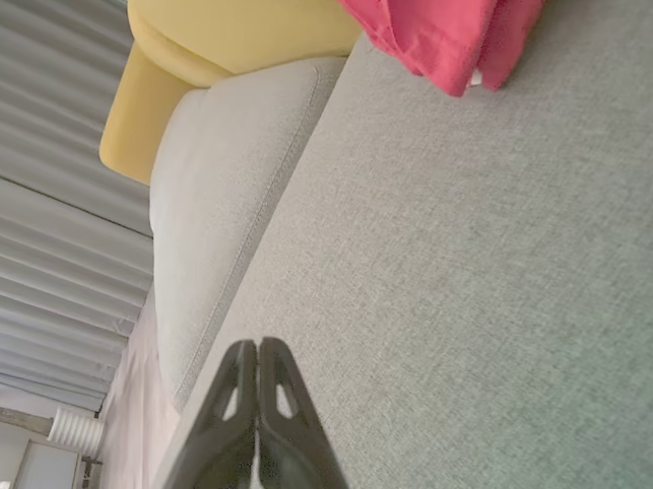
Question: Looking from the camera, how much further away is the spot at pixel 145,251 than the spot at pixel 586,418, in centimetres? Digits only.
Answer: 367.6

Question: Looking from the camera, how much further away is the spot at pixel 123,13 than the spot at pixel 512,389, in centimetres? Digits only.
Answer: 326.3

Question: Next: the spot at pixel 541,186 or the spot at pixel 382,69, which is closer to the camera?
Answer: spot at pixel 541,186

